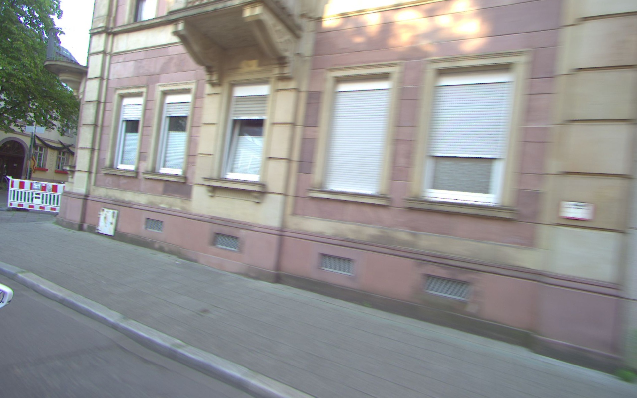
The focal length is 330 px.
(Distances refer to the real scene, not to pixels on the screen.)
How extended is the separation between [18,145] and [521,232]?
1476 inches

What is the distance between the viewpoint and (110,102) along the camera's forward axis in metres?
8.53

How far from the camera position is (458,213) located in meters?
4.55

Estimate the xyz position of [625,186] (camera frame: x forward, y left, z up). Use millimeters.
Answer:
(3671, -3429, 236)

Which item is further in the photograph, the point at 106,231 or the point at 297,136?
the point at 106,231

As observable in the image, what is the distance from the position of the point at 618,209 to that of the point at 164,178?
775 cm

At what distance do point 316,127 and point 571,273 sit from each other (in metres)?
4.10

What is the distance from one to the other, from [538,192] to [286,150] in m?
3.79

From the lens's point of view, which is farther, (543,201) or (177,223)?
(177,223)

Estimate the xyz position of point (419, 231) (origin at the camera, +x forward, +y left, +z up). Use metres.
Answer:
(4.81, -1.46, -0.33)

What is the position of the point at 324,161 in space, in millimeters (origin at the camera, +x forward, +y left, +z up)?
(5616, -76, 775)

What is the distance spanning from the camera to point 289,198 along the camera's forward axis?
5798 millimetres

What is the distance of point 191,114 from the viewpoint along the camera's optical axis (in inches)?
281

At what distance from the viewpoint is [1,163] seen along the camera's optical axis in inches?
1142

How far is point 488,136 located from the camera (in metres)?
4.63

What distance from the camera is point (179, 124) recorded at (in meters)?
8.63

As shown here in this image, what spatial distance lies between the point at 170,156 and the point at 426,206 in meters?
6.07

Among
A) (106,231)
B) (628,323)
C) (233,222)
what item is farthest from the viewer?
(106,231)

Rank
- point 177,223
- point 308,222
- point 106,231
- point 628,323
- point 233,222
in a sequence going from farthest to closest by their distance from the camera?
point 106,231 > point 177,223 > point 233,222 > point 308,222 > point 628,323

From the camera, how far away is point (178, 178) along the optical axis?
279 inches

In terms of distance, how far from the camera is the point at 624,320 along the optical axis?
11.8ft

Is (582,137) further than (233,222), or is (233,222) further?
(233,222)

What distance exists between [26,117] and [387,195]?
101 feet
